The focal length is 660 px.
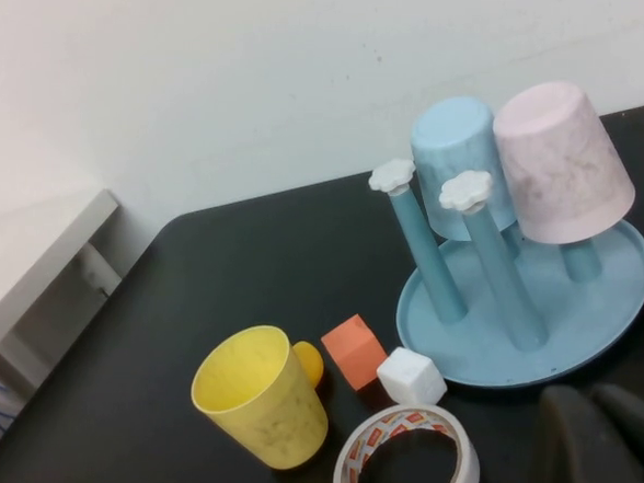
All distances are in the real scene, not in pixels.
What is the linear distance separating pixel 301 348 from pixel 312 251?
151 millimetres

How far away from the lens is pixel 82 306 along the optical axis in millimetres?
926

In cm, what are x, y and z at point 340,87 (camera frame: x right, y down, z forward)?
(1.8, -15.1, 65.1)

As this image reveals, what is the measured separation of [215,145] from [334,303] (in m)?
0.302

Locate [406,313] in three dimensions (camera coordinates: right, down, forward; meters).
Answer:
(0.061, 0.052, 0.474)

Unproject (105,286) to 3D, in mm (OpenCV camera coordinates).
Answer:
(-294, 61, 897)

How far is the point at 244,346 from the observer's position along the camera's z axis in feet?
1.389

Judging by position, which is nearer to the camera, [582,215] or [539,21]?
[582,215]

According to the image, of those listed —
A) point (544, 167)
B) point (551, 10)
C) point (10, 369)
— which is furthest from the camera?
point (10, 369)

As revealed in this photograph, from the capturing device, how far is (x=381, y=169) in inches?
16.04

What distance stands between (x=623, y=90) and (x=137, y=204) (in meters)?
0.594

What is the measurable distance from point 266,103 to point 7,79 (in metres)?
0.337

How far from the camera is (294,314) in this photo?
553 millimetres

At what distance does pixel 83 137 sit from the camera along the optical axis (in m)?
0.824

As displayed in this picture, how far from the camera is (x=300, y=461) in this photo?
42.2cm

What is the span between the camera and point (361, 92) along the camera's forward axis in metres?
0.647

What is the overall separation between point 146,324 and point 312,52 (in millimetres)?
311

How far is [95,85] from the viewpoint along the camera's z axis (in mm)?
757

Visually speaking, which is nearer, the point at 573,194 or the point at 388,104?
the point at 573,194

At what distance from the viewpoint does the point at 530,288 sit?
0.443 meters

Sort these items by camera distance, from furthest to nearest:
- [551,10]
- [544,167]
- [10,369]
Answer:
[10,369], [551,10], [544,167]

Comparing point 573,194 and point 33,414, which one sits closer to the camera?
point 573,194

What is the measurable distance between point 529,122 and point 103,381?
445 mm
